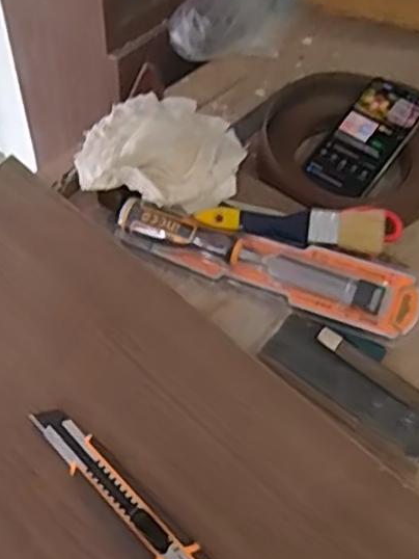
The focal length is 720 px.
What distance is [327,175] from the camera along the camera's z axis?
32.56 inches

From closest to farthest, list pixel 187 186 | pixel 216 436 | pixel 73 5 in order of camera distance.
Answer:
pixel 216 436, pixel 187 186, pixel 73 5

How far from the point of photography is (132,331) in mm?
673

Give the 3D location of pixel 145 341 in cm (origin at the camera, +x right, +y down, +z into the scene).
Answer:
(-6.0, 5.8, 67.1)

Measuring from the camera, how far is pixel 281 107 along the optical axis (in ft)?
2.836

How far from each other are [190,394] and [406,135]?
39.8cm

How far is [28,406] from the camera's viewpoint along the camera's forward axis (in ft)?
2.085

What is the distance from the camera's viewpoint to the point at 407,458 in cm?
64.1

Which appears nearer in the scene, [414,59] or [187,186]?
[187,186]

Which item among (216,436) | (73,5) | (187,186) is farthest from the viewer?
(73,5)

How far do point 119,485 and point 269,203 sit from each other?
33.0 cm

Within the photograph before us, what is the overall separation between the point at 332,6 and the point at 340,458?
618 mm

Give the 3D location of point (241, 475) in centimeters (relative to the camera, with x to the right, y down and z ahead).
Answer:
(2.6, 16.8, 62.7)

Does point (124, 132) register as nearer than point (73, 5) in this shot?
Yes

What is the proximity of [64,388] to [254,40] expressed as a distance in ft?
1.759

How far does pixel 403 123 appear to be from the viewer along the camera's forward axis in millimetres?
837

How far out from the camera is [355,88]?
34.40 inches

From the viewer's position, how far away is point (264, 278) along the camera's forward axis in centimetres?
72.8

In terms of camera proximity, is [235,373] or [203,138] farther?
[203,138]

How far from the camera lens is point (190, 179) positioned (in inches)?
29.91

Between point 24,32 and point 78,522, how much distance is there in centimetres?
76.2

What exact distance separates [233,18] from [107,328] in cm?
47.2

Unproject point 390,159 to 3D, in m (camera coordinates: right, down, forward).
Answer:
(0.202, -0.134, 0.825)
